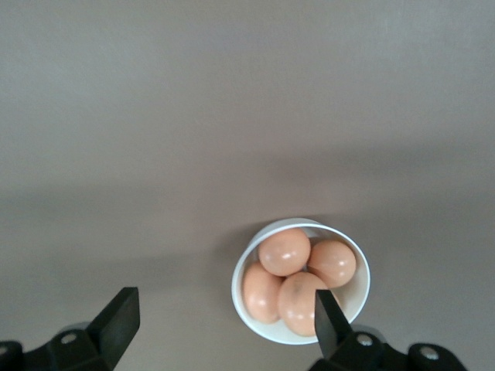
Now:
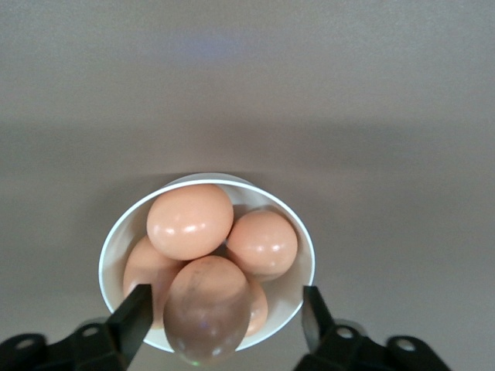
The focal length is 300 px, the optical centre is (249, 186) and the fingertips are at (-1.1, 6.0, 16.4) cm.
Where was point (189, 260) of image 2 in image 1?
[287, 276]
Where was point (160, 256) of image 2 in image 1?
[268, 276]
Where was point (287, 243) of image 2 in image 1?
[348, 260]
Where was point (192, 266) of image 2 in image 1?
[291, 279]
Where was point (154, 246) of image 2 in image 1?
[265, 269]
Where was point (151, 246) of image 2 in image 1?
[262, 270]
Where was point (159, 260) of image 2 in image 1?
[267, 279]
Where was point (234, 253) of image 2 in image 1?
[315, 269]
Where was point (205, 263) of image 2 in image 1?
[299, 276]
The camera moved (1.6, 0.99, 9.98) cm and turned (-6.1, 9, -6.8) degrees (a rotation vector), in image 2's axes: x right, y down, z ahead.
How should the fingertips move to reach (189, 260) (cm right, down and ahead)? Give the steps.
Match in image 1: (287, 276)
Lens distortion: small
With the camera's turn undone = (287, 276) rotated by (6.1, -9, 6.8) degrees = (231, 243)
Shift in x = 231 - 189 = 42 px
Pixels from centre = 231 - 249 = -18 px
Depth = (focal length × move right - pixels from centre × move ahead) / shift = (300 × 1.6 - (-18) × 9.98) / 42 = (480 - (-179.64)) / 42 = 659.64 / 42 = 15.7 cm
Right of the camera = (x - centre x) × depth / focal length = (189 - 249) × 15.7 / 300 = -3.1 cm
Down from the camera = (y - centre y) × depth / focal length = (260 - 186) × 15.7 / 300 = 3.9 cm
From the fingertips = (right, down, depth) - fingertips = (-3.1, 3.9, 15.7) - (-1.1, 6.0, 16.4) = (-2.0, -2.1, -0.7) cm
Between the fingers? no
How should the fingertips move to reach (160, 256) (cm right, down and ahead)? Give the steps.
Match in image 1: (268, 276)
Lens distortion: small
With the camera's turn undone = (268, 276) rotated by (6.1, -9, 6.8) degrees = (212, 241)
Shift in x = 212 - 160 = 52 px
Pixels from centre = 212 - 249 = -37 px
Depth = (focal length × move right - pixels from centre × move ahead) / shift = (300 × 1.6 - (-37) × 9.98) / 52 = (480 - (-369.26)) / 52 = 849.26 / 52 = 16.3 cm
Right of the camera = (x - centre x) × depth / focal length = (160 - 249) × 16.3 / 300 = -4.8 cm
Down from the camera = (y - centre y) × depth / focal length = (256 - 186) × 16.3 / 300 = 3.8 cm
From the fingertips = (right, down, depth) - fingertips = (-4.8, 3.8, 16.3) - (-1.1, 6.0, 16.4) = (-3.7, -2.2, -0.1) cm
Between the fingers? no
